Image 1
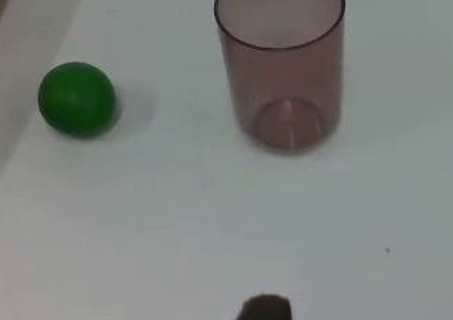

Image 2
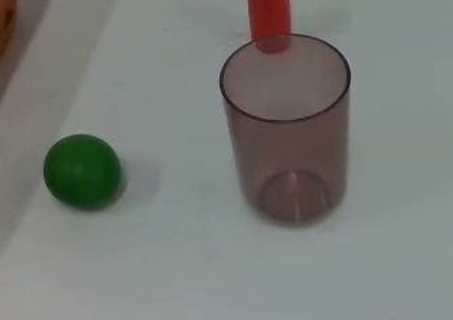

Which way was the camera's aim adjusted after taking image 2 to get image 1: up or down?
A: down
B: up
A
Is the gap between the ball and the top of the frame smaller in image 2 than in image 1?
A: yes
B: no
B
